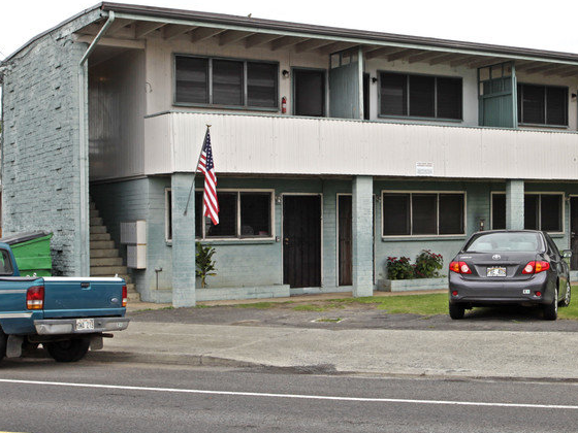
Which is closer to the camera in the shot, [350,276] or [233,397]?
[233,397]

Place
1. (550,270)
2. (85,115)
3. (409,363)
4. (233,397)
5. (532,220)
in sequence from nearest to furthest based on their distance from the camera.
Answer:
1. (233,397)
2. (409,363)
3. (550,270)
4. (85,115)
5. (532,220)

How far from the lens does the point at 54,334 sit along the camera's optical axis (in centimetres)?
1278

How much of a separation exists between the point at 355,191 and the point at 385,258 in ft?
9.24

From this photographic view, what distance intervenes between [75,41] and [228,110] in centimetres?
370

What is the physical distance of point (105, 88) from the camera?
2473cm

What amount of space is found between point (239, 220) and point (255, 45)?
4130mm

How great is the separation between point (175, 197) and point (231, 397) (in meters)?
10.7

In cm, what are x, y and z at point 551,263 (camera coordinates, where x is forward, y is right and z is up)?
(1626, 450, -81)

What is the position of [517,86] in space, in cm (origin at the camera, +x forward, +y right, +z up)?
(2683, 645, 369)

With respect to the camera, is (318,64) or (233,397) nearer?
(233,397)

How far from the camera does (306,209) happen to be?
950 inches

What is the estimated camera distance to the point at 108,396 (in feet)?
34.1

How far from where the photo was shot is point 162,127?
68.0 feet

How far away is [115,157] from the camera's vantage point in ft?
78.6

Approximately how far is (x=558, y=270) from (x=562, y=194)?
11401 mm

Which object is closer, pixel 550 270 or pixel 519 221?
pixel 550 270

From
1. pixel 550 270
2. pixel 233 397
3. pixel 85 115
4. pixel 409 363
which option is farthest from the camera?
pixel 85 115

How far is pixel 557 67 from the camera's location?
85.5ft

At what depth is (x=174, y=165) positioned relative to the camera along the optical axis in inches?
805

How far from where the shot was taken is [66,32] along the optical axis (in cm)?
2177

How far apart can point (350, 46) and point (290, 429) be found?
1594 centimetres

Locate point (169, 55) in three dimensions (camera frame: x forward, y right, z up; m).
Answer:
(22.18, -2.68, 3.66)
